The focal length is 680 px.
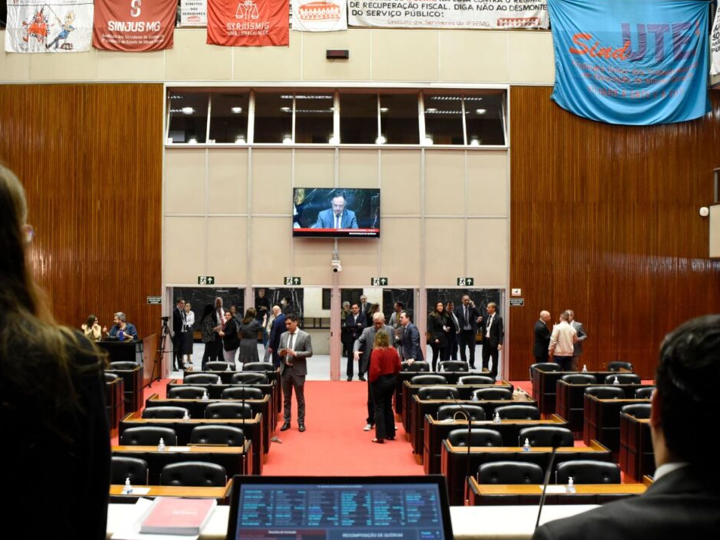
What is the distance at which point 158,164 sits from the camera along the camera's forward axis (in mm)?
15069

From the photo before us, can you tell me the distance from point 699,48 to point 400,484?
16.3m

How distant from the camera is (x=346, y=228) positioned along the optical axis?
15190mm

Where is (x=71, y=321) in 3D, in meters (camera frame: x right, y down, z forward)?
(-6.42, 1.14, 14.92)

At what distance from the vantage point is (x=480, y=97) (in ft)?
51.9

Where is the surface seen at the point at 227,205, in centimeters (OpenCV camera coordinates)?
(-298, -145, 1519)

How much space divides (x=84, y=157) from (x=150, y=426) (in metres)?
9.60

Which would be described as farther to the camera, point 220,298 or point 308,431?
point 220,298

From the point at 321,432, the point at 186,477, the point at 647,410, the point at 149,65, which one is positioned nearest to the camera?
the point at 186,477

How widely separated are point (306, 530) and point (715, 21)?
55.0 ft

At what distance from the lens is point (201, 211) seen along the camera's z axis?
597 inches

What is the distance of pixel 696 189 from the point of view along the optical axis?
15.8 meters

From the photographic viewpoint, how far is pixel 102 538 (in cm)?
125

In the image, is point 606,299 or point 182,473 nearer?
point 182,473

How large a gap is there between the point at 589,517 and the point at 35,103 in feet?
53.7

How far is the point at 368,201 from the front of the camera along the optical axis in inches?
600

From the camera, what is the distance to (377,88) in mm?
15412

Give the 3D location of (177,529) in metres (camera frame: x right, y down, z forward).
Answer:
(-0.63, 0.90, 2.36)

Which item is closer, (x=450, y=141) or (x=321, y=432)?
(x=321, y=432)

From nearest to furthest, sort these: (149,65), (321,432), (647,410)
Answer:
1. (647,410)
2. (321,432)
3. (149,65)

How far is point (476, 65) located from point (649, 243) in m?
5.66

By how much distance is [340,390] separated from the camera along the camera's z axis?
14.1 meters

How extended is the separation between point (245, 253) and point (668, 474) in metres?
14.4
